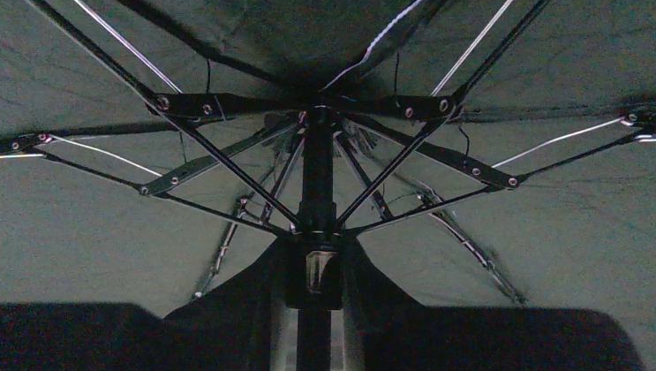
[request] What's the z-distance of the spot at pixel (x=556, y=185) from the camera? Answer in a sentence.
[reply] The spot at pixel (x=556, y=185) has a depth from the camera of 0.266 metres.
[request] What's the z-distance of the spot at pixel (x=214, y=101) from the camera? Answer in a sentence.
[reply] The spot at pixel (x=214, y=101) has a depth from the camera of 0.168 metres.
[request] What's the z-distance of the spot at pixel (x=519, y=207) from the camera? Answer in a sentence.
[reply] The spot at pixel (x=519, y=207) has a depth from the camera of 0.284 metres.
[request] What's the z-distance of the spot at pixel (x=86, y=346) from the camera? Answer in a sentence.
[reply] The spot at pixel (x=86, y=346) has a depth from the camera of 0.033 metres.
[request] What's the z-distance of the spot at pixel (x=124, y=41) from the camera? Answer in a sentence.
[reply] The spot at pixel (x=124, y=41) has a depth from the camera of 0.190 metres.
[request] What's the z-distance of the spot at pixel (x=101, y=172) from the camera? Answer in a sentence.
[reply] The spot at pixel (x=101, y=172) has a depth from the camera of 0.266 metres.
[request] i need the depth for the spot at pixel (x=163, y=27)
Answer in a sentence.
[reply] The depth of the spot at pixel (x=163, y=27) is 0.184 metres.
